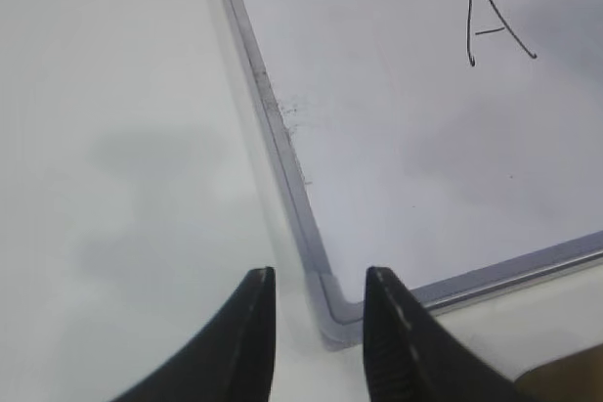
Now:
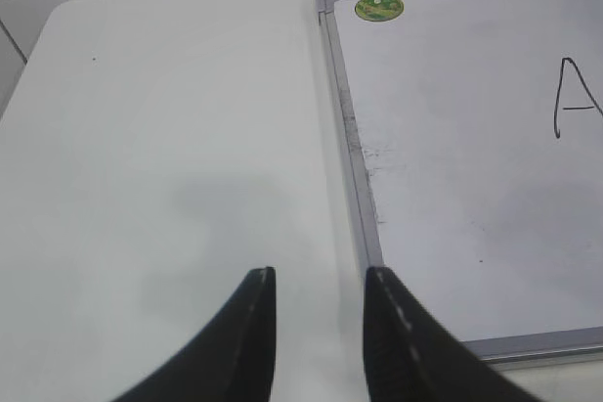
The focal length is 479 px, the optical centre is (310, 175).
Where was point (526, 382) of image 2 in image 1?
[467, 321]
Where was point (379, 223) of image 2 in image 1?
[307, 184]
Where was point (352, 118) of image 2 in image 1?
[263, 74]
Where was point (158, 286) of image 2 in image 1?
[77, 293]
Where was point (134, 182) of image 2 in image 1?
[28, 180]
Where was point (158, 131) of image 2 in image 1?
[46, 117]
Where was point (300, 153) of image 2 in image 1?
[212, 119]
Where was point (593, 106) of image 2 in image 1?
[504, 27]
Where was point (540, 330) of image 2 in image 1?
[476, 266]
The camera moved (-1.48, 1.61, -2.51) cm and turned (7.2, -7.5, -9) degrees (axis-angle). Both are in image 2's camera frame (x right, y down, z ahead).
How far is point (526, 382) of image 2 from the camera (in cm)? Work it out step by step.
Match in image 1: (467, 321)
Lens distortion: small
Corrected for the turn = (467, 321) rotated by (-7.2, 7.5, 9) degrees = (517, 430)
Shift in y = 430 - 382 = 48 px
Pixels from centre = 430 - 175 = 255 px
Depth = (focal length * move down - pixels from centre * move ahead) / shift = (479 * 1.61 - 255 * (-2.51)) / 48 = (771.19 - (-640.05)) / 48 = 1411.24 / 48 = 29.4 cm
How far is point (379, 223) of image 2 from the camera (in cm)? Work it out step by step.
Match in image 1: (307, 184)
Lens distortion: small
Corrected for the turn = (307, 184) rotated by (-7.2, 7.5, 9) degrees = (364, 249)
Shift in y = 249 - 223 = 26 px
Pixels from centre = 249 - 175 = 74 px
Depth = (focal length * move down - pixels from centre * move ahead) / shift = (479 * 1.61 - 74 * (-2.51)) / 26 = (771.19 - (-185.74)) / 26 = 956.93 / 26 = 36.8 cm
